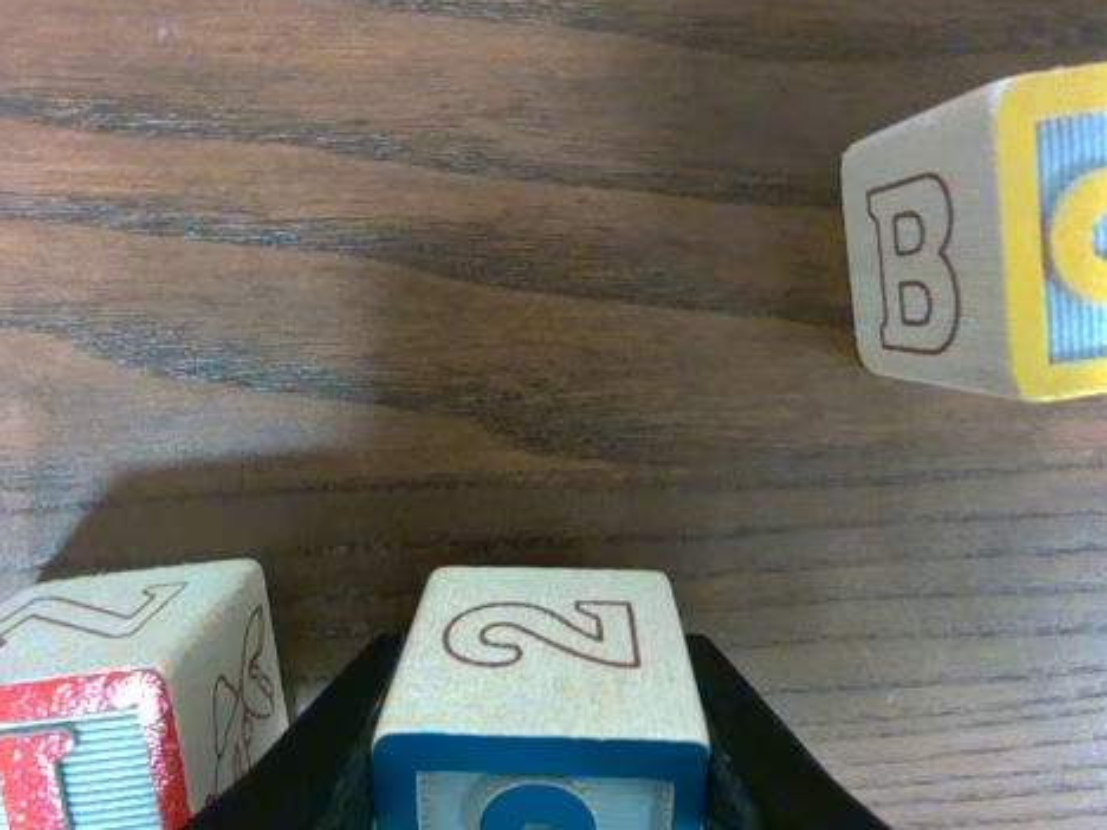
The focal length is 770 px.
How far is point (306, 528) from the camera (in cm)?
9.8
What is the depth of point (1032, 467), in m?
0.10
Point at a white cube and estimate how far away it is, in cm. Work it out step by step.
Pixel: (542, 731)
Endpoints: (386, 698), (698, 698)
Size in pixels = 698 - 386 = 312 px
True size ≈ 2.9 cm
Depth = focal length × true size / size in pixels = 770 × 2.9 / 312 = 7.2 cm
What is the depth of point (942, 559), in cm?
10.4
